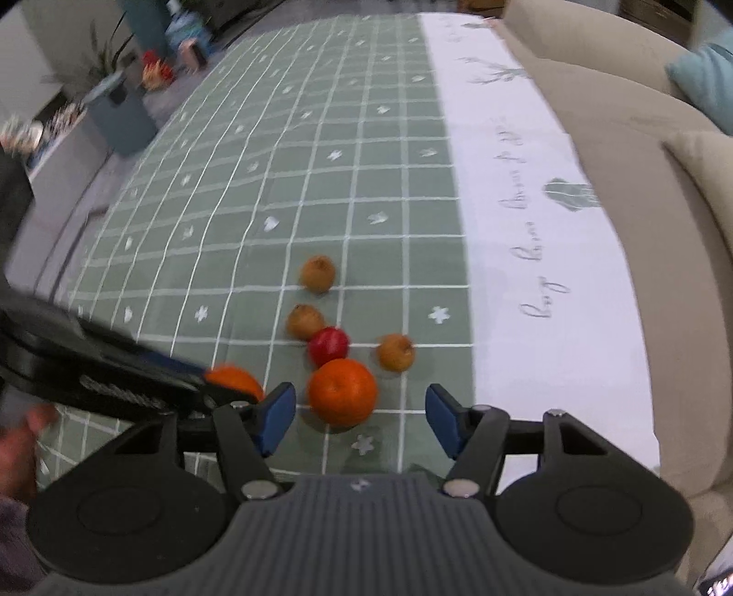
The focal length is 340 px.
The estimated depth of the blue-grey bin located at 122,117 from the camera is 1080 mm.
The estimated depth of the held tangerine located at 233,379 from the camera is 196 mm.
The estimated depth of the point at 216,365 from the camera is 254 mm.
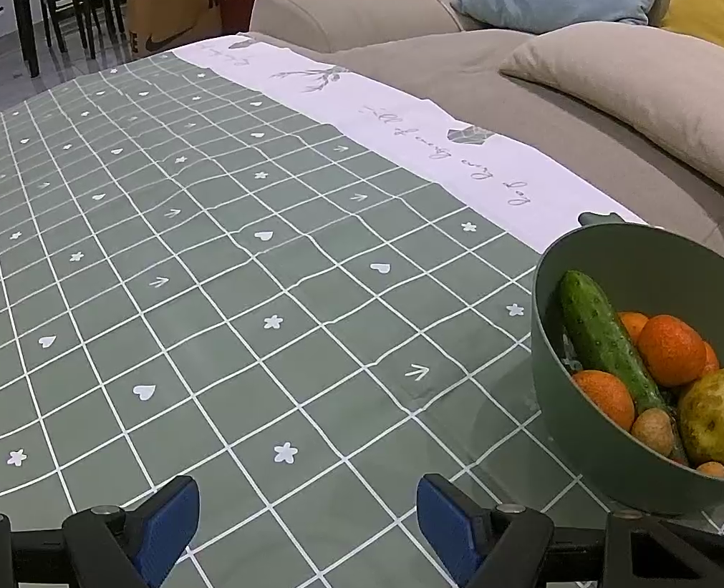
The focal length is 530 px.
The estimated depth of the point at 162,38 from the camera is 2289 mm.
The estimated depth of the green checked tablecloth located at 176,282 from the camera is 400 mm.
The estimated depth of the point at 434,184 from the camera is 508 mm.
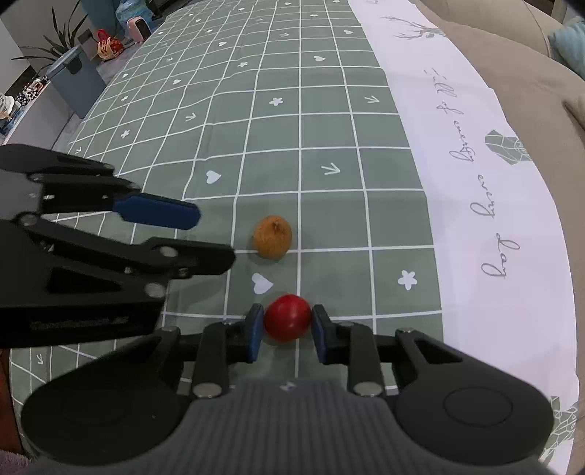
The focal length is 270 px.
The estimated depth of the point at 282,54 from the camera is 299 mm.
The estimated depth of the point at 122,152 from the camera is 268 mm.
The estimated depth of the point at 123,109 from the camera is 310 mm.
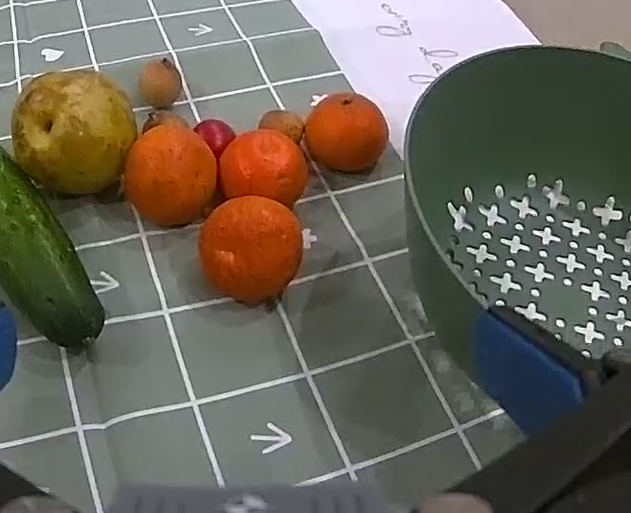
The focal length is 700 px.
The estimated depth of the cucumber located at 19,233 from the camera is 290 mm.
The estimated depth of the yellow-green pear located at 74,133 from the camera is 307 mm.
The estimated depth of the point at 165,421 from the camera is 281 mm.
